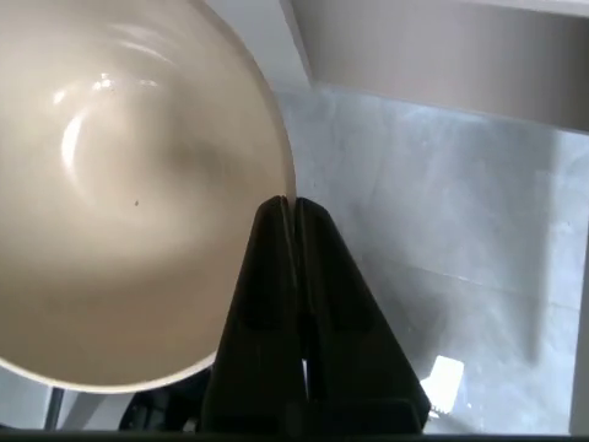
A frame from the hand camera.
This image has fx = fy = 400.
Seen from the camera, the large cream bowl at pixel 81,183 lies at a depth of 0.185 m.
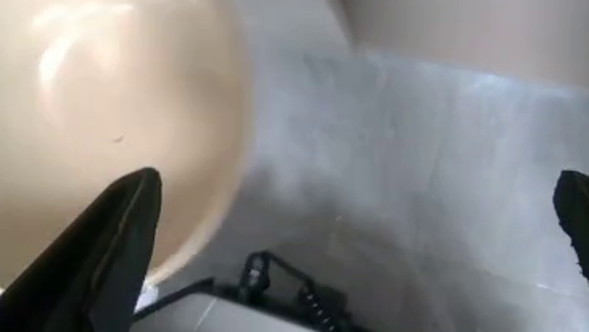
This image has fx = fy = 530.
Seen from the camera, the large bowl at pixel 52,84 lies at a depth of 0.261 m.
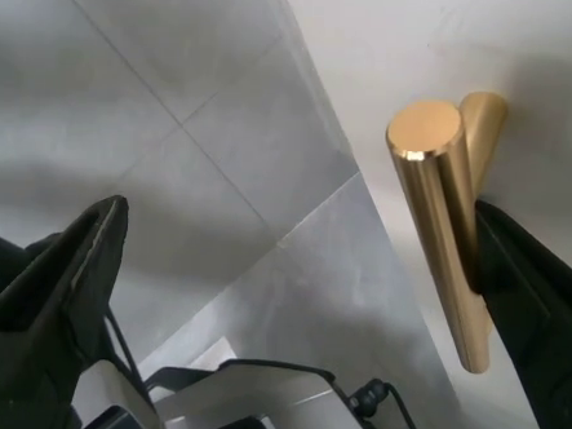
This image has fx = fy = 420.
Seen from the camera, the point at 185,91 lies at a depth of 0.609 m.
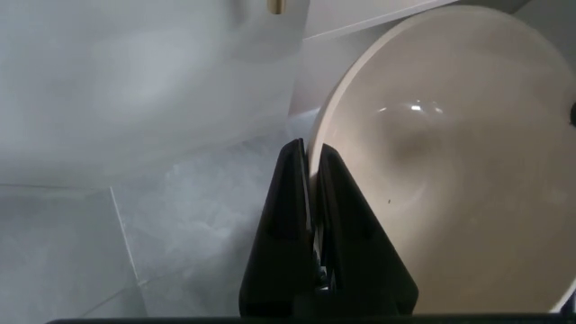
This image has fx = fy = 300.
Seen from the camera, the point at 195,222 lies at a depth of 0.717 m.
